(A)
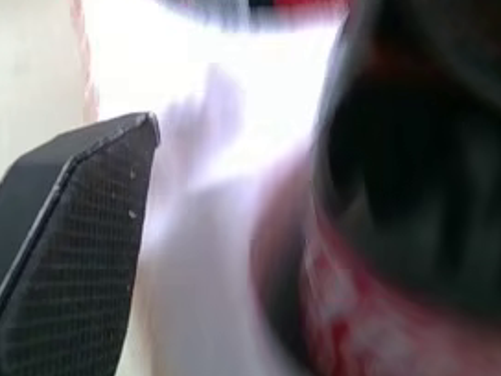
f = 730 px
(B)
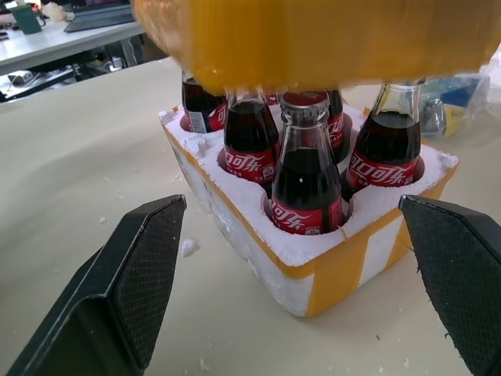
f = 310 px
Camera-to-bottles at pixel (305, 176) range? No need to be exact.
19 cm

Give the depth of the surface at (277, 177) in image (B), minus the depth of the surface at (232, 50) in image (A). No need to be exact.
6 cm

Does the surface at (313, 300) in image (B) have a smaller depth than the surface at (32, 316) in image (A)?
no

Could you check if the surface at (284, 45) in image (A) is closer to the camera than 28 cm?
yes

